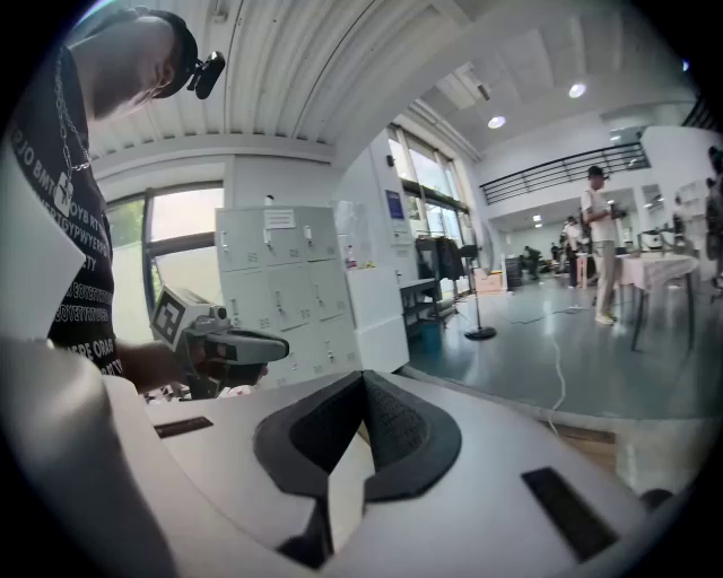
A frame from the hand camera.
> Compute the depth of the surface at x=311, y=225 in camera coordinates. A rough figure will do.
1.3 m.
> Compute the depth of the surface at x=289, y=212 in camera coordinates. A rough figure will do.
1.2 m.
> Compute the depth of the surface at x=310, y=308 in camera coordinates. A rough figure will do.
1.2 m.
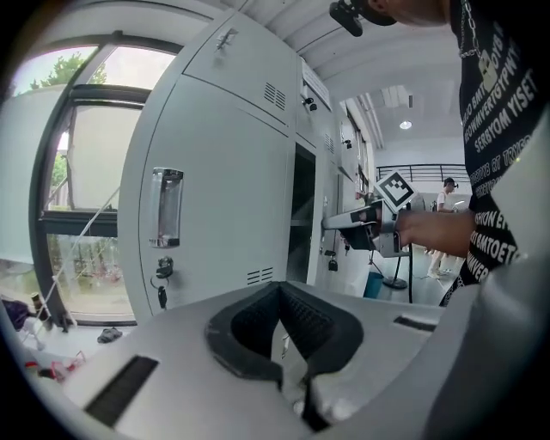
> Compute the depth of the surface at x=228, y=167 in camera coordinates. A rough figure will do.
0.2 m.
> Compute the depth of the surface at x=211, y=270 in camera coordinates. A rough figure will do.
0.2 m.
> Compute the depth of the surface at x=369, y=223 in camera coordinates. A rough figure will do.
0.2 m.
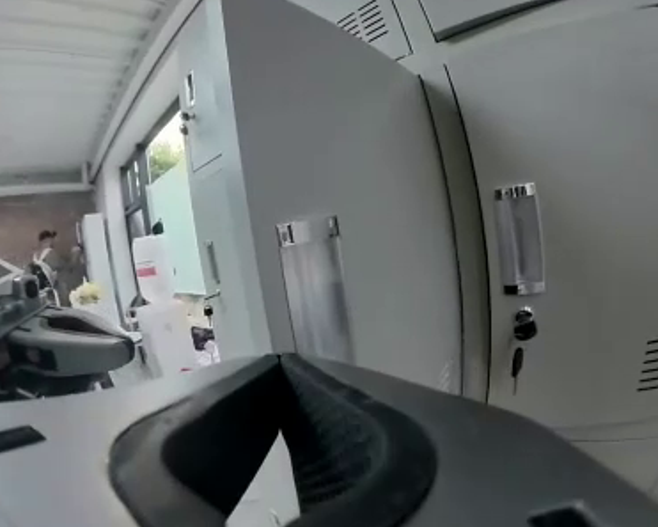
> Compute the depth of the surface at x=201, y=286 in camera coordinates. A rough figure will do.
2.3 m.
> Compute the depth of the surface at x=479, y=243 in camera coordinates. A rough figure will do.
0.3 m.
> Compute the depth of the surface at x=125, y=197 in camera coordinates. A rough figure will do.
3.2 m.
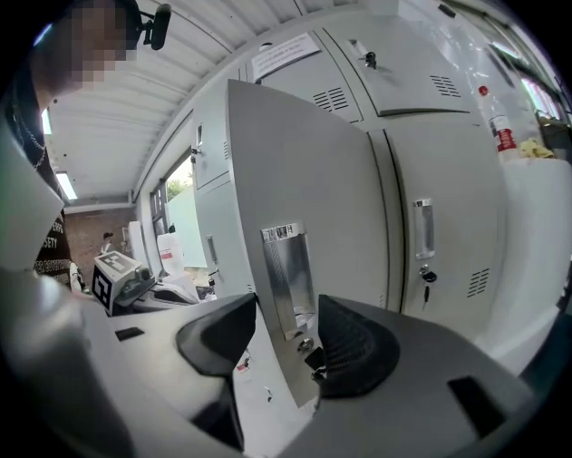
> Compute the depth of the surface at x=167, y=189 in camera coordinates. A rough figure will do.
2.3 m.
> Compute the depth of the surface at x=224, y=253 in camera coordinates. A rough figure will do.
0.4 m.
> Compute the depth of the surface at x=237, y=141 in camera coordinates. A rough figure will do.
0.1 m.
